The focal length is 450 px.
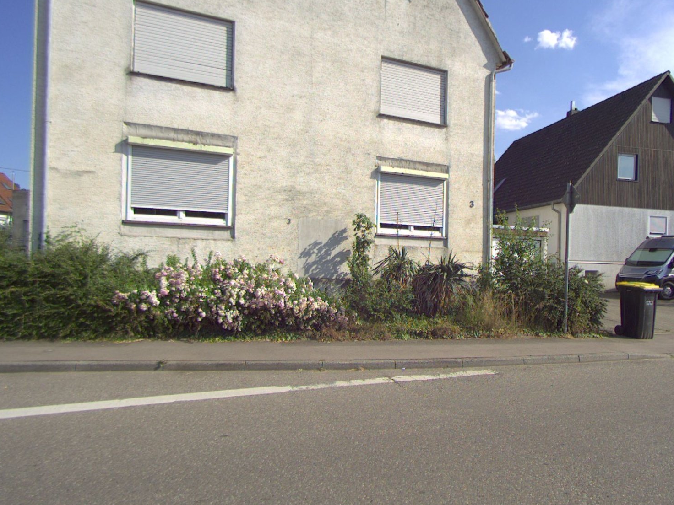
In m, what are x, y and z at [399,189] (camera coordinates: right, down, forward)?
(1.56, -1.49, 11.01)

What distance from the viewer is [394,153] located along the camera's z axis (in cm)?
1095

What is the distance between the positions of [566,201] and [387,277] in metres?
3.79

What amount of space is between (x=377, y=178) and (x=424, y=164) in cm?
135

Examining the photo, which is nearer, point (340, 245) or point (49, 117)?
point (49, 117)

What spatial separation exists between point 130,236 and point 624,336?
31.4ft

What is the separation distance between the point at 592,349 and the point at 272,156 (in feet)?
23.6

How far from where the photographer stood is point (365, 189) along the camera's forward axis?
419 inches

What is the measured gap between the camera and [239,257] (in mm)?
8009

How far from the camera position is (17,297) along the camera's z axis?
723 centimetres

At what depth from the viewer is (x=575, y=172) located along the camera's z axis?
19664 millimetres

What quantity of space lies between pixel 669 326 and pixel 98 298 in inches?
444

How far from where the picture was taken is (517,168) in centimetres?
2678

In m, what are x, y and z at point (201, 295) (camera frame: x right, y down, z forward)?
(-2.13, 0.67, 7.43)

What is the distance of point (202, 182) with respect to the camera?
9.52 meters

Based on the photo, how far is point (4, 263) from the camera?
7.28 meters

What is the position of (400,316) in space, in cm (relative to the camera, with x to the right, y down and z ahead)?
(114, 110, 792)

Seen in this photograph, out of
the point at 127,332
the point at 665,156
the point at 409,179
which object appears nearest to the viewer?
the point at 127,332

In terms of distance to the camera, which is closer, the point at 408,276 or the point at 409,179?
the point at 408,276

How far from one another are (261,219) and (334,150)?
2280mm

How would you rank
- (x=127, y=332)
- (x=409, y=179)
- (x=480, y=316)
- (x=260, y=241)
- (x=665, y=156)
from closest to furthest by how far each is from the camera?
(x=127, y=332) < (x=480, y=316) < (x=260, y=241) < (x=409, y=179) < (x=665, y=156)

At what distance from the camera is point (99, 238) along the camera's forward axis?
28.9 ft

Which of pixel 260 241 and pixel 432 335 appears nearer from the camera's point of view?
pixel 432 335
